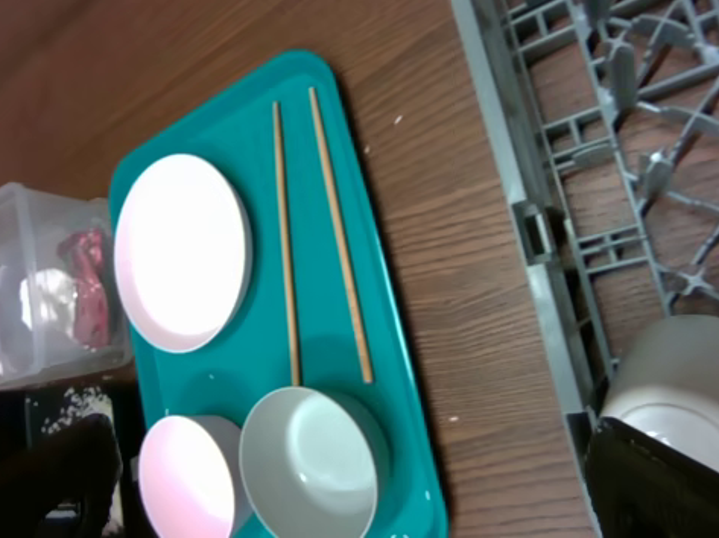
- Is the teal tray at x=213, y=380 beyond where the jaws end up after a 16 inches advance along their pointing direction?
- no
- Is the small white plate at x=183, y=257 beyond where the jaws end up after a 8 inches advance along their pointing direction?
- yes
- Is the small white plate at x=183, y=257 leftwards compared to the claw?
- yes
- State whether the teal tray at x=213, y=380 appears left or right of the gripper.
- left
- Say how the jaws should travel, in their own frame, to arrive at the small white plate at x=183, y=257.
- 6.5 inches left, 4.9 inches down and 14.3 inches forward
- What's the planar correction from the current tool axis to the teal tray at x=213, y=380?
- 5.1 inches left and 8.7 inches down
